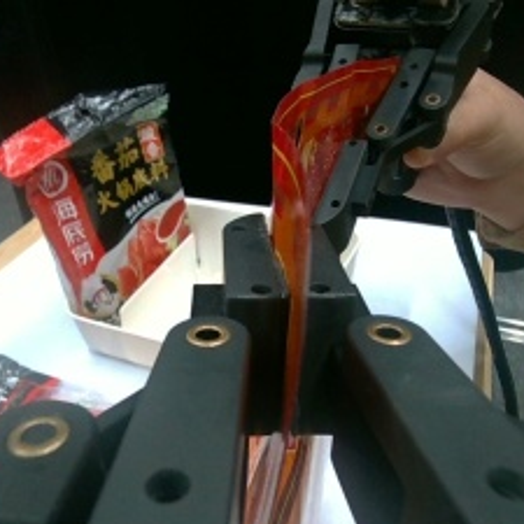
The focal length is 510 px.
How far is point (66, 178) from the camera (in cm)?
37.9
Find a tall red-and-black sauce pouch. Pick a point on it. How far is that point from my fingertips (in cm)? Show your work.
Where the fingertips would meet: at (257, 257), depth ≈ 10.8 cm
Tall red-and-black sauce pouch: at (89, 159), depth ≈ 39.2 cm
Ahead = object depth − fingertip depth = 39.2 − 10.8 = 28.4 cm
Right of the fingertips ≈ -11.8 cm
Down from the fingertips ≈ -8.9 cm
Total distance = √(ahead² + right² + down²) = √(28.4² + (-11.8)² + (-8.9)²) = 32.0 cm
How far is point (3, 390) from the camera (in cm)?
41.8
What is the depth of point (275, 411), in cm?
9.2
